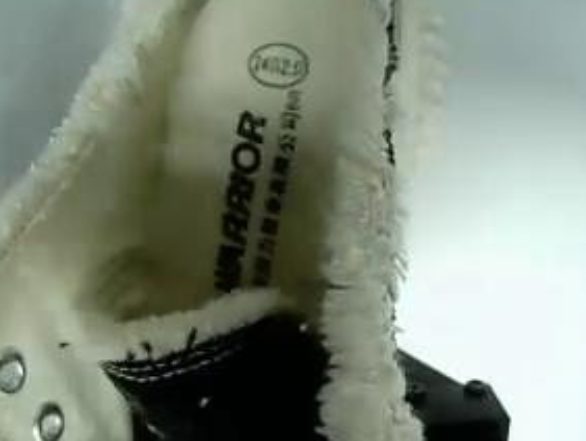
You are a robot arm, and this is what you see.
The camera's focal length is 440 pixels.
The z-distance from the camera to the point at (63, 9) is 12 centimetres.
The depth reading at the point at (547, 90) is 14 centimetres.
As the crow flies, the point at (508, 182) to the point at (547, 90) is 4 centimetres.
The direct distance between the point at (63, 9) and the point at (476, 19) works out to 15 centimetres.
